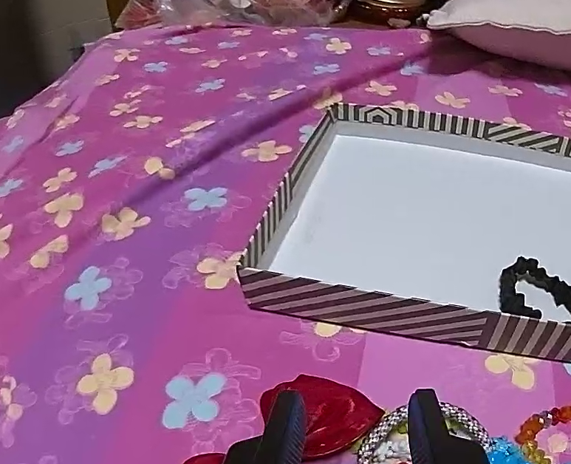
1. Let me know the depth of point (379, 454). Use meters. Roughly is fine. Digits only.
0.20
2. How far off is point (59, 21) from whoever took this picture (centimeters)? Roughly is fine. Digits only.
141
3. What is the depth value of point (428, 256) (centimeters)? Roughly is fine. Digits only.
31
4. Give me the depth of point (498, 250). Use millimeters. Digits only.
303
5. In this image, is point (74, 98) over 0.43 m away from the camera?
Yes.
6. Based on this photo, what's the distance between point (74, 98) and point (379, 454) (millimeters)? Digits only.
636
